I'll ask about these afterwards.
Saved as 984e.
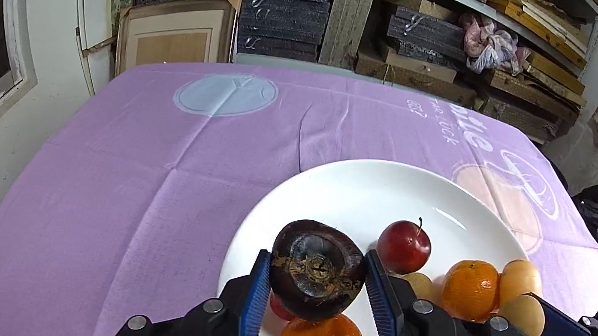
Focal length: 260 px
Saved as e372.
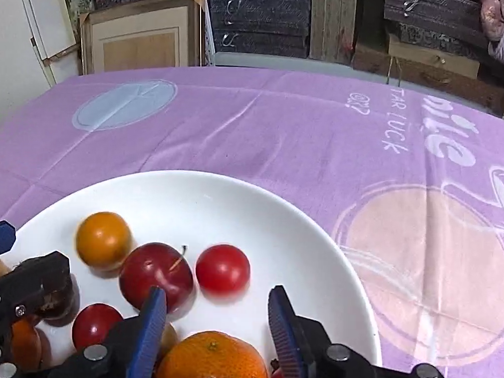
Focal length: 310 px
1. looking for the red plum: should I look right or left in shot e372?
Left
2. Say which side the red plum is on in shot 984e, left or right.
Right
